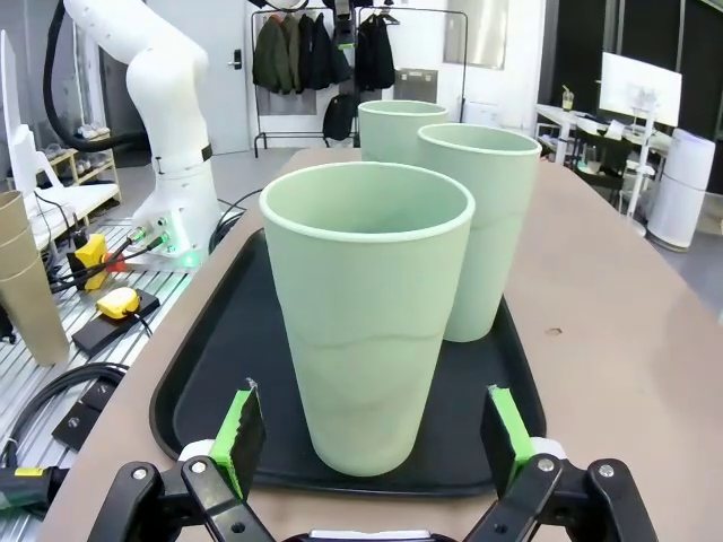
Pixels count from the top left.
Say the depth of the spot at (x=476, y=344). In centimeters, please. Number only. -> 32.0
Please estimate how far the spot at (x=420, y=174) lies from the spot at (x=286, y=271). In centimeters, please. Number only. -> 8.4
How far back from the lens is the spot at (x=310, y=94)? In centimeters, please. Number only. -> 376.1
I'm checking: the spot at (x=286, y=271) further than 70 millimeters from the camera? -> Yes
